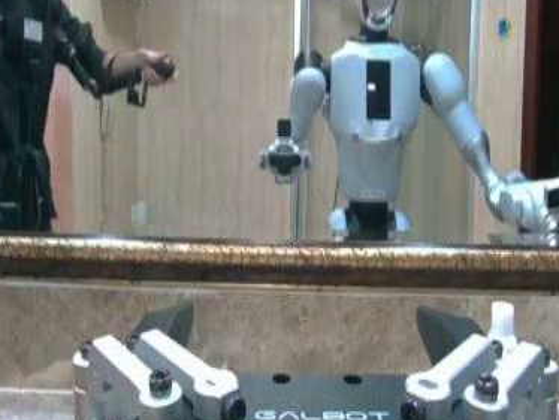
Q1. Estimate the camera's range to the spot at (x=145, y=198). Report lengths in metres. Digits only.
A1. 2.686

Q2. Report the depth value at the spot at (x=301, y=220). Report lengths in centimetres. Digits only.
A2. 270.4

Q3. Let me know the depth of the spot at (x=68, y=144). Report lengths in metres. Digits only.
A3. 1.997

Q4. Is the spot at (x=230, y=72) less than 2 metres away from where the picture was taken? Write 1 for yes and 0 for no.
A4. 0

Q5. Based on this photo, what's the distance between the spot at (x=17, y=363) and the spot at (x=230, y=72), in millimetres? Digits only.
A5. 2140

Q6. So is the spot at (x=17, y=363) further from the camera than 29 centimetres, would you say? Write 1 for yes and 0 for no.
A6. 1

